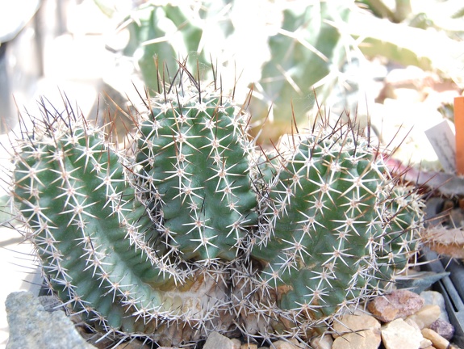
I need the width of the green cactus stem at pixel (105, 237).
roughly 1.8 in
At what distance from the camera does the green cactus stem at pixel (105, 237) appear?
Depth: 10.7 in.
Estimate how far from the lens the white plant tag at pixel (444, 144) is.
I'd estimate 14.9 in.
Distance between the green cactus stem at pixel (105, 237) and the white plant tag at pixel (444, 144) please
My estimate is 7.7 in.
